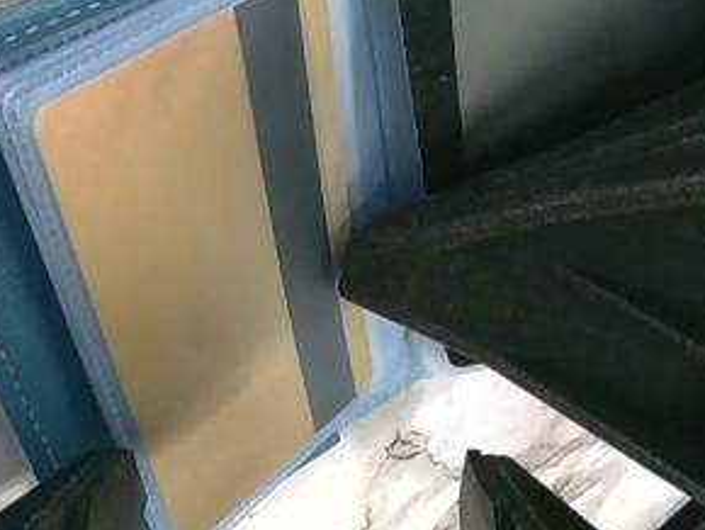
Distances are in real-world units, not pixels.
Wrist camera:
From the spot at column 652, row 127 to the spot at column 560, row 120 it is 2.4cm.
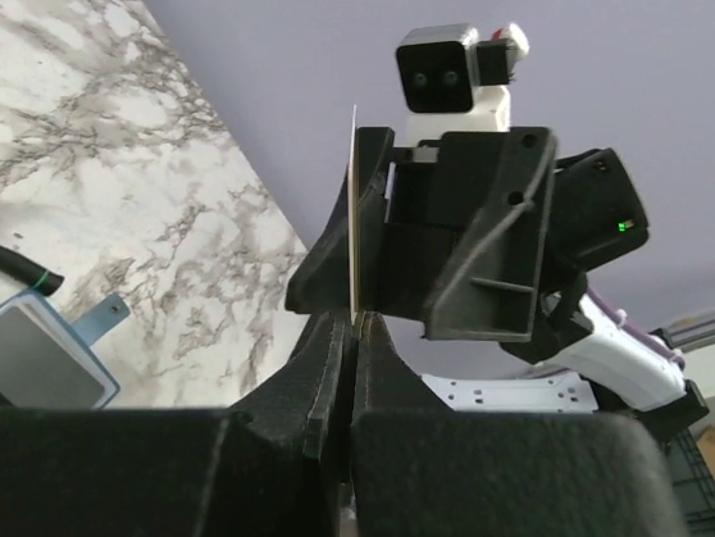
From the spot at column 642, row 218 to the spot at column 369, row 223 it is 16.8cm.
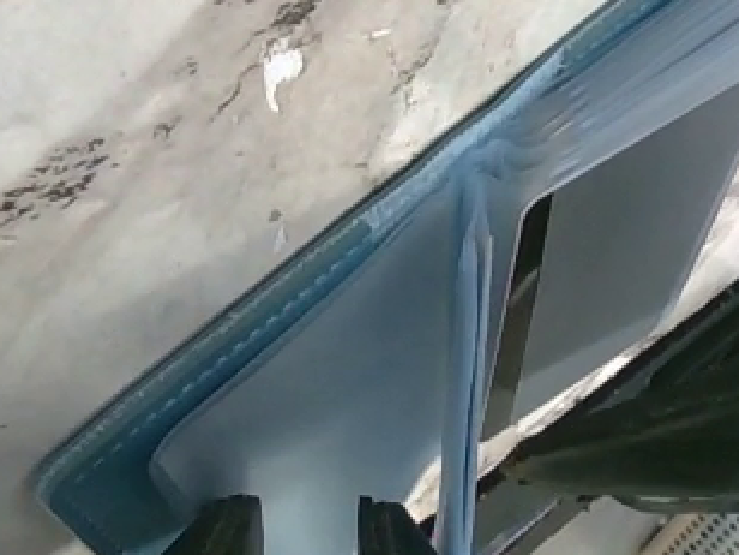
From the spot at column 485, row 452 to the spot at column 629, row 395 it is 13.7cm.
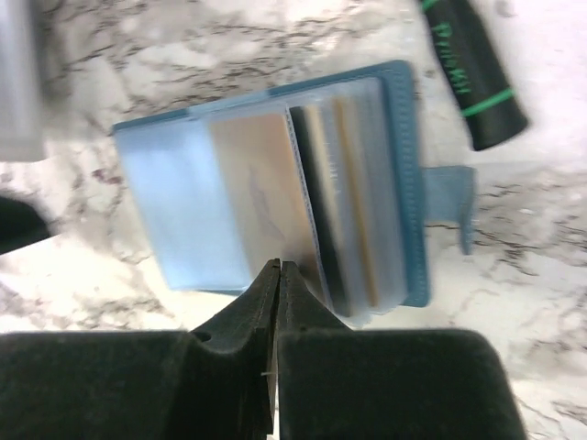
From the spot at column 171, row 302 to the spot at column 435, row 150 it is 19.6cm.
